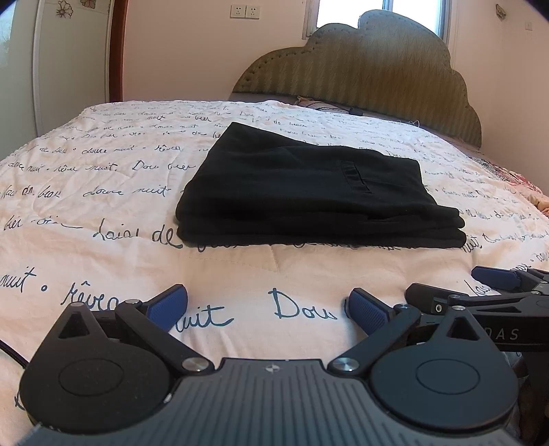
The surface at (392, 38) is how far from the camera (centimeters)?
115.8 centimeters.
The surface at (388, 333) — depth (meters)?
0.074 meters.
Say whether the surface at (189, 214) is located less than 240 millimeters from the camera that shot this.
Yes.
